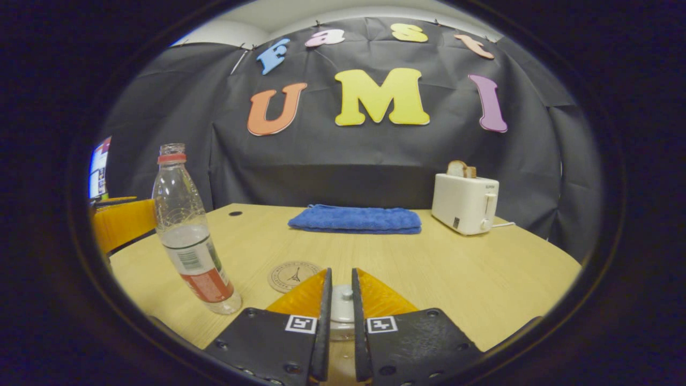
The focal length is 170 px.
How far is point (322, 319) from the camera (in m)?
0.068
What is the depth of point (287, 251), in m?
0.335
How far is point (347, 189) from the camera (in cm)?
64.9
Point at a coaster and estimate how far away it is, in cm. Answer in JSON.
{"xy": [291, 272], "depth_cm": 25.2}
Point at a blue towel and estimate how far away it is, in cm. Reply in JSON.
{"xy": [322, 217], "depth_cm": 48.6}
